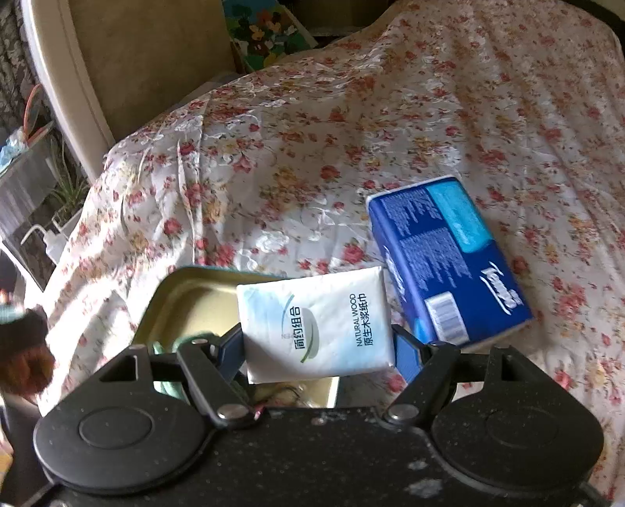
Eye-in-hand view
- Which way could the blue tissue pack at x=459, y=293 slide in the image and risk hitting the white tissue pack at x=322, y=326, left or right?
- Left.
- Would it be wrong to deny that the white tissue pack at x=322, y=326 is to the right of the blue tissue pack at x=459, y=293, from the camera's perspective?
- No.
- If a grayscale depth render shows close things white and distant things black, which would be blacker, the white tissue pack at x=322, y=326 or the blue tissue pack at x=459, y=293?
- The blue tissue pack.
